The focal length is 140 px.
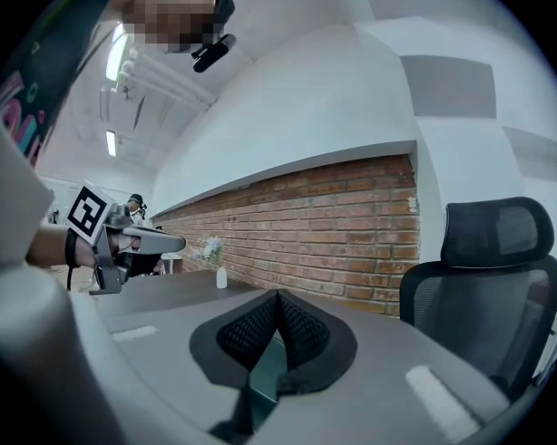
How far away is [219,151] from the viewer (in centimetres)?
99.7

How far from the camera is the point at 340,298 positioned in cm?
53.4

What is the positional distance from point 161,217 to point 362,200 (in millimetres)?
3780

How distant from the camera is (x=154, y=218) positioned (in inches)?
128.04

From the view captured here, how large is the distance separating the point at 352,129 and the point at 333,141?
95mm

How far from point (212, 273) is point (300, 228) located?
0.815 m

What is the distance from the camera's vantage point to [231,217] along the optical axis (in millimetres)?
1011

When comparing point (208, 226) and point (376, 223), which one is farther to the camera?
point (208, 226)

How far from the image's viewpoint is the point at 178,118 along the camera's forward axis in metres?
1.839

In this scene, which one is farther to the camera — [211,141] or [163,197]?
[163,197]

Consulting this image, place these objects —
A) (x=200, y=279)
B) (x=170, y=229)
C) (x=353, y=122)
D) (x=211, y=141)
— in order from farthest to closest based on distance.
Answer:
1. (x=170, y=229)
2. (x=211, y=141)
3. (x=200, y=279)
4. (x=353, y=122)

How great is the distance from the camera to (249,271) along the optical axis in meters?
0.852

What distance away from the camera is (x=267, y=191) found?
83.7 cm

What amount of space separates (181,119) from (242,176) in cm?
257.9

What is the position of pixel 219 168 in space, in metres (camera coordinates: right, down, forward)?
(-0.447, -0.415, 0.955)

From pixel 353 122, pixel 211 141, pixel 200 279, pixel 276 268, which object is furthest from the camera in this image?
pixel 211 141

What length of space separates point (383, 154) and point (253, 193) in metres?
0.760

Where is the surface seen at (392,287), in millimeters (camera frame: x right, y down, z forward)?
(456, 264, 423)

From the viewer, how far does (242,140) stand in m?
0.836

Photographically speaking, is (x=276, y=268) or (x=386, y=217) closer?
(x=386, y=217)

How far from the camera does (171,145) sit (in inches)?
100.57

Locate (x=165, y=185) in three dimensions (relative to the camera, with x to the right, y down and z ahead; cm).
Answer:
(-216.0, -70.6, 212.8)

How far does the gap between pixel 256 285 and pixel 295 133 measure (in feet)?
2.916
